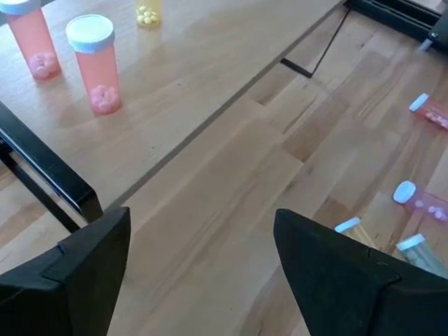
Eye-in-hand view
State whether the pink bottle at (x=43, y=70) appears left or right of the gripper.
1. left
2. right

1.

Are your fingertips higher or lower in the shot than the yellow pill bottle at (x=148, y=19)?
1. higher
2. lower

2.

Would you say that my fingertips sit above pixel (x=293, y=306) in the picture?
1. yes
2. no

1.

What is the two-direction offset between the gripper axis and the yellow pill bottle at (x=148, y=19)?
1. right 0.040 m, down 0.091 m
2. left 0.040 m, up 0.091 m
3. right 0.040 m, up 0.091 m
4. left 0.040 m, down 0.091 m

2.

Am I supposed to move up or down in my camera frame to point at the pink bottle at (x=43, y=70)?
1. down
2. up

2.

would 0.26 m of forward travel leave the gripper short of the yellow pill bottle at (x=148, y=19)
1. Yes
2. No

2.

